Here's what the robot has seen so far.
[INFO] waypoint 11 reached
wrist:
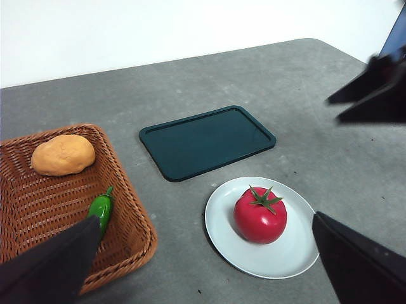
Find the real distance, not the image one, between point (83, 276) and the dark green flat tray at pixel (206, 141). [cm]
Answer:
50.9 centimeters
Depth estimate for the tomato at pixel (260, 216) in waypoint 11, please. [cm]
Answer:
41.1 centimeters
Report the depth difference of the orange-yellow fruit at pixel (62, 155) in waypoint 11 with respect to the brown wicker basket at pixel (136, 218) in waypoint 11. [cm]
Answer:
6.0 centimeters
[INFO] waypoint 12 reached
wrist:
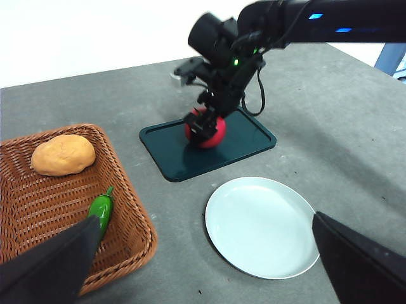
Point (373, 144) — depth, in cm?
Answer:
66.7 centimeters
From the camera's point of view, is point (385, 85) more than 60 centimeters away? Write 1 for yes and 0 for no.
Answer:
1
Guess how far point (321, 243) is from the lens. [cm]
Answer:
11.3 centimeters
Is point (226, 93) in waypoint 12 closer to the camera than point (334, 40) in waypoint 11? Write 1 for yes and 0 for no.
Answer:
1
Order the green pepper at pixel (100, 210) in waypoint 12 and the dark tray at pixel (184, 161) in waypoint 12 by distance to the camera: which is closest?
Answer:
the green pepper
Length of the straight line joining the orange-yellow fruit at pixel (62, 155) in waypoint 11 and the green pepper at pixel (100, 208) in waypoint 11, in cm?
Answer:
11.0 centimeters
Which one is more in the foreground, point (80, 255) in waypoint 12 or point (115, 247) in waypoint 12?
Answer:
point (80, 255) in waypoint 12
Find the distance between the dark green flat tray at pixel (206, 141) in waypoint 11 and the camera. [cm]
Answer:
61.0 centimeters
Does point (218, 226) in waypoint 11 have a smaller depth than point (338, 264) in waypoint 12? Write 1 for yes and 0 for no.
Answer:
0
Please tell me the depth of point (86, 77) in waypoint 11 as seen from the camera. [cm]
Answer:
75.7 centimeters
